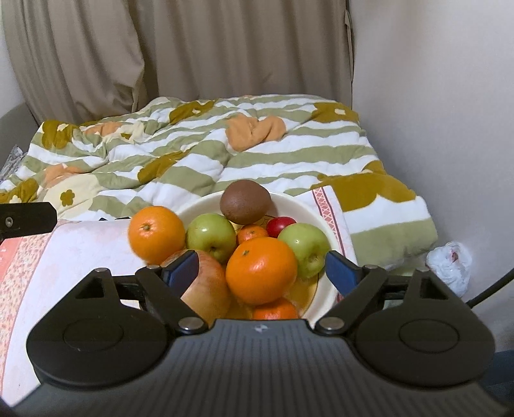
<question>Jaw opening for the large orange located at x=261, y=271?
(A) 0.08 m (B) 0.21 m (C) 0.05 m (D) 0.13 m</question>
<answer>(C) 0.05 m</answer>
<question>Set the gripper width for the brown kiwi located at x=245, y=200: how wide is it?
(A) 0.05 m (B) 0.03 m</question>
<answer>(A) 0.05 m</answer>
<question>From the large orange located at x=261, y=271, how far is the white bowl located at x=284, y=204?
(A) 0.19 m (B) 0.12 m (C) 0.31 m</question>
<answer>(B) 0.12 m</answer>
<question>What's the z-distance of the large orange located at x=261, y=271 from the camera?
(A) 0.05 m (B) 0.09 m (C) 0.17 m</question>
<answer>(C) 0.17 m</answer>
